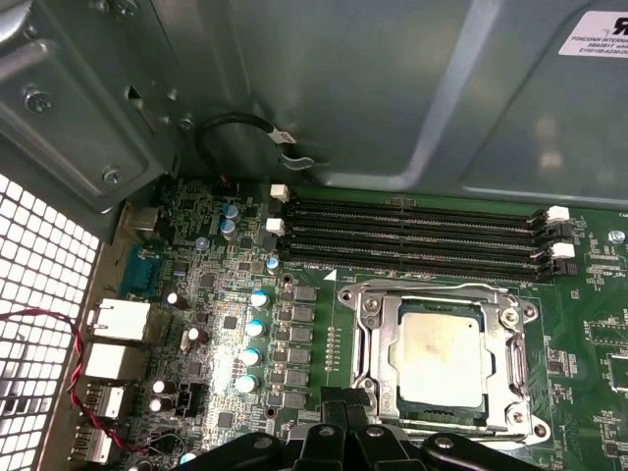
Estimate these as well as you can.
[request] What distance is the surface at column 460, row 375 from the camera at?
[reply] About 182 mm.
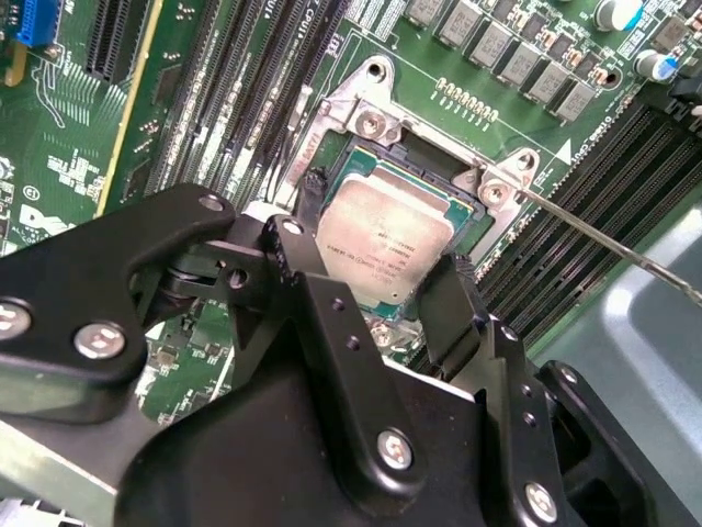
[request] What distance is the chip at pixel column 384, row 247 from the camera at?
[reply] About 148 mm.
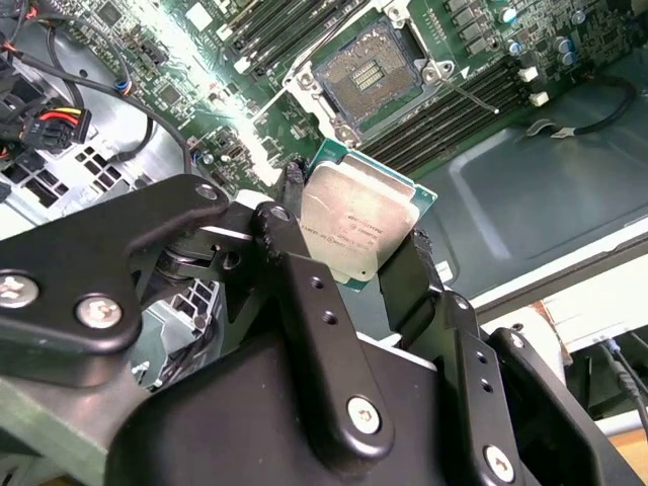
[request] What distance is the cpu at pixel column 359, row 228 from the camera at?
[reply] About 147 mm.
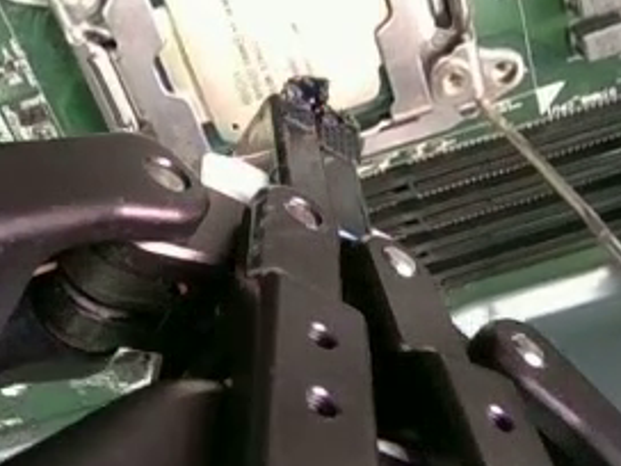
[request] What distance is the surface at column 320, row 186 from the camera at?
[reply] About 140 mm.
